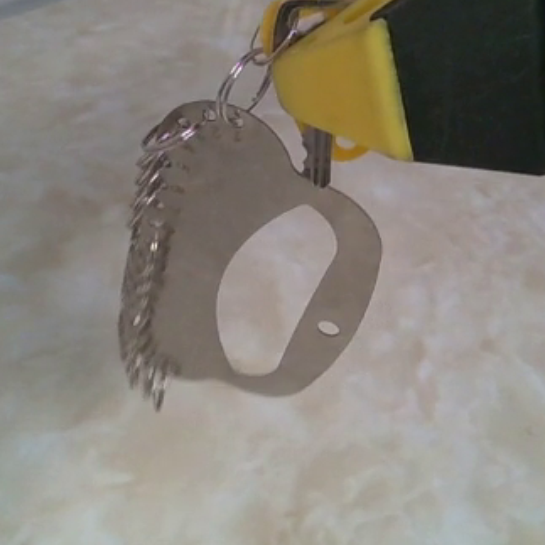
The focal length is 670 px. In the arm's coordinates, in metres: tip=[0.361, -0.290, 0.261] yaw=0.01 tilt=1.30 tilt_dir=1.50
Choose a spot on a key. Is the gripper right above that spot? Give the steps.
Key: at (316, 154)
Where the gripper would land: below the image
Error right in the image: about 0.016 m
Error up in the image: about 0.096 m
Image right, in the arm's axes = (cos(yaw), sin(yaw)) = (cos(0.01), sin(0.01)) = (1.000, 0.010)
Image up, in the arm's axes = (-sin(yaw), cos(yaw)) = (-0.010, 1.000)
Move = error right * image right + error up * image up = 0.016 * (1.000, 0.010) + 0.096 * (-0.010, 1.000) = (0.015, 0.096) m
Target = tip + move = (0.361, -0.290) + (0.015, 0.096) = (0.376, -0.194) m
Distance to move = sqrt(0.015^2 + 0.096^2) = 0.097 m
Lined up (within 0.02 m)? 0.097 >= 0.02, so no
